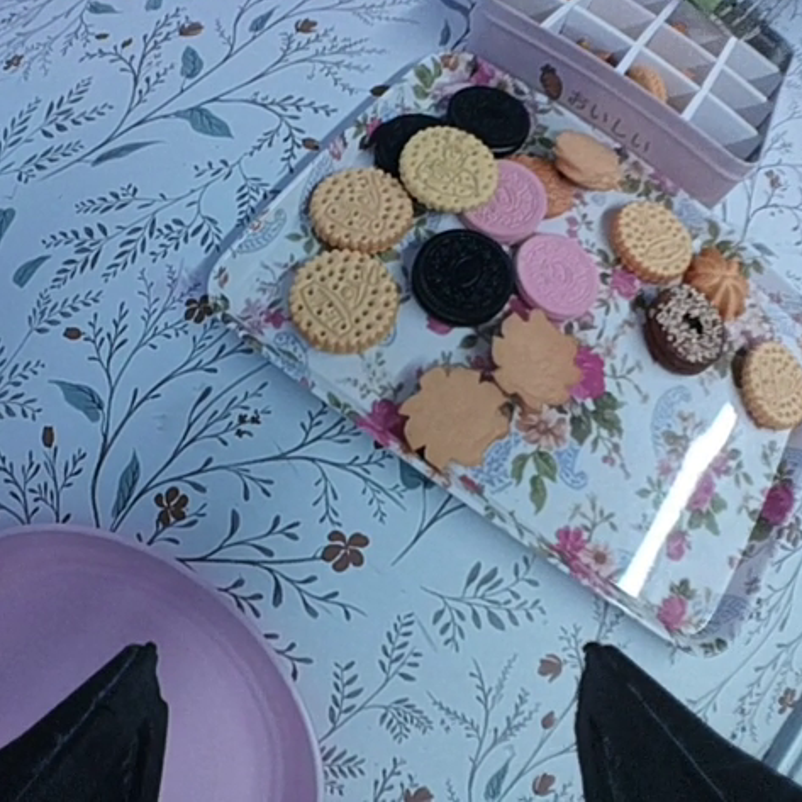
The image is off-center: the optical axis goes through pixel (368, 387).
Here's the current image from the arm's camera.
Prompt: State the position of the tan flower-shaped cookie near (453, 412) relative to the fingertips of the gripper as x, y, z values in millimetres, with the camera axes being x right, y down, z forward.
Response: (34, -42, 141)

